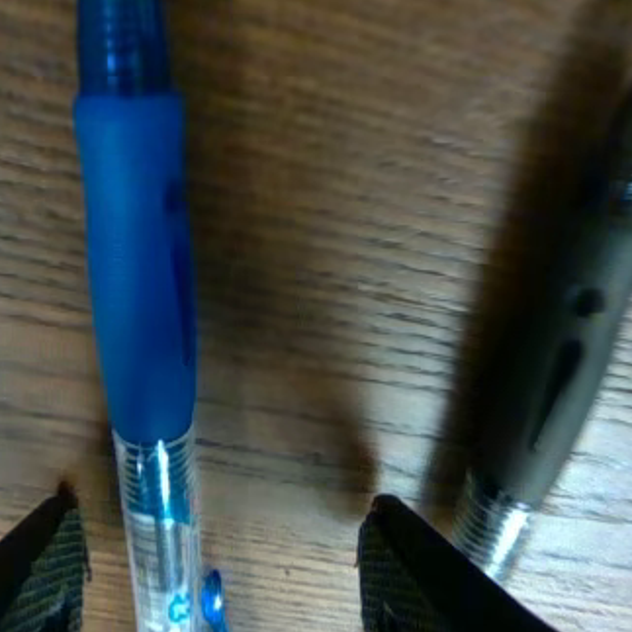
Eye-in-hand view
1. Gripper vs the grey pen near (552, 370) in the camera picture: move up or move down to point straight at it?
up
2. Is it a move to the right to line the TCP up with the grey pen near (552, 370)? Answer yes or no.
yes
